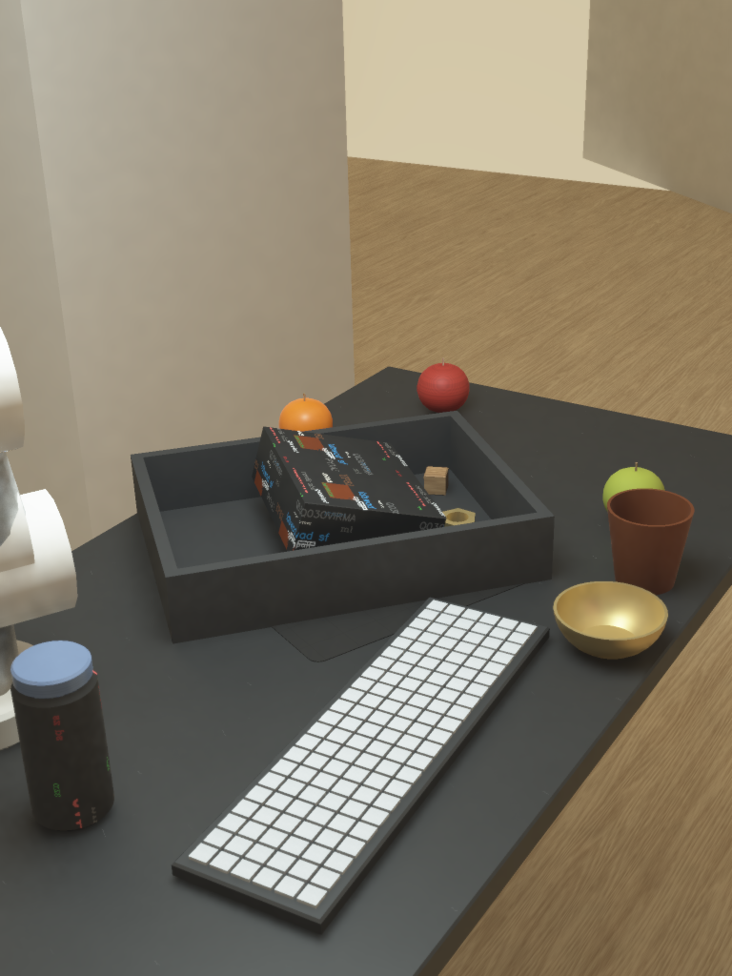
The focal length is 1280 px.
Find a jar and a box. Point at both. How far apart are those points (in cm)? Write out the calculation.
Jar: at (62, 735), depth ≈ 97.0 cm
Box: at (338, 489), depth ≈ 134.5 cm
Gap in the image plane ≈ 27.3 cm
Depth gap = 134.5 − 97.0 = 37.5 cm
Straight-line distance = √(gap in the image plane² + depth gap²) = √(27.3² + 37.5²) = 46.4 cm
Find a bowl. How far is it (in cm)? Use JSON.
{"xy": [610, 618], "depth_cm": 126.3}
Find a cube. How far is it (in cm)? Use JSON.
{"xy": [436, 480], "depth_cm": 152.3}
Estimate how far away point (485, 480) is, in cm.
147.2
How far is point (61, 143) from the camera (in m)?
2.008
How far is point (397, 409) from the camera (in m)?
1.785
